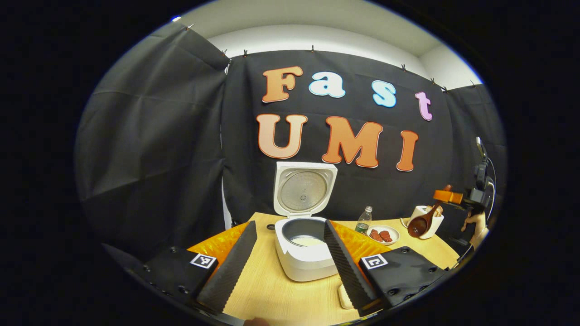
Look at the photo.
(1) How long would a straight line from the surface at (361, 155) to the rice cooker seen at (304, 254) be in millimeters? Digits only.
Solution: 703
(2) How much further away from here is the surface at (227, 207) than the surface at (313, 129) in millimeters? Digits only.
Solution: 202
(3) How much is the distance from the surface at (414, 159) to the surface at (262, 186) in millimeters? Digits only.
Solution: 1092
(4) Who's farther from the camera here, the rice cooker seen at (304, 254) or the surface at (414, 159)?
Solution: surface at (414, 159)
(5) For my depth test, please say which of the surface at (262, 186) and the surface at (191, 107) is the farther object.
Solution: surface at (262, 186)
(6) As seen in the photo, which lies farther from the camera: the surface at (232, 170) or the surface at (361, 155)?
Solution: surface at (232, 170)
